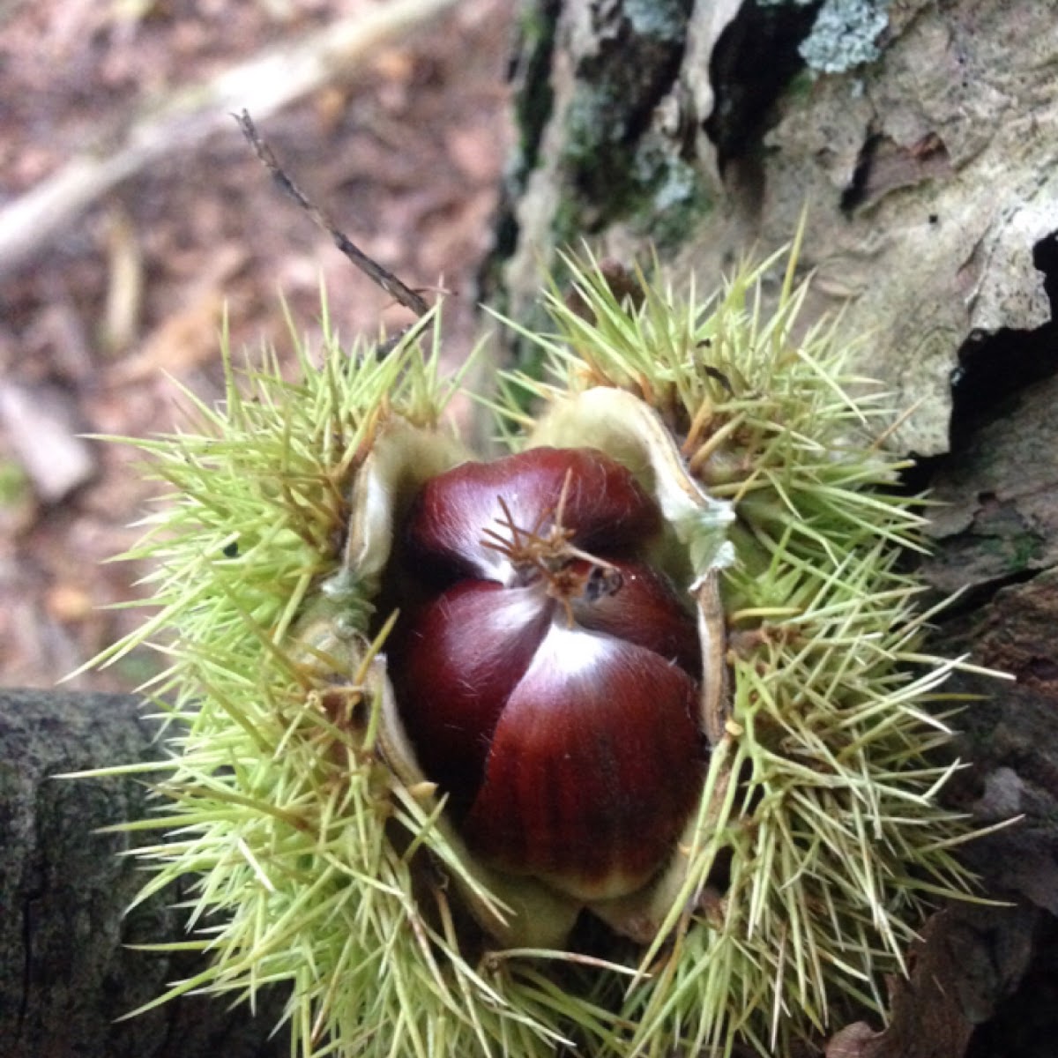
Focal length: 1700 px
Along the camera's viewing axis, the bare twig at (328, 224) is 17 centimeters out.
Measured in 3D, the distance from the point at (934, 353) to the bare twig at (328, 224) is 6 centimeters.
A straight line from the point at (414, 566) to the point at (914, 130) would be 7 centimeters long.
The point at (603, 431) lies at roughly 17 centimeters from the camera.
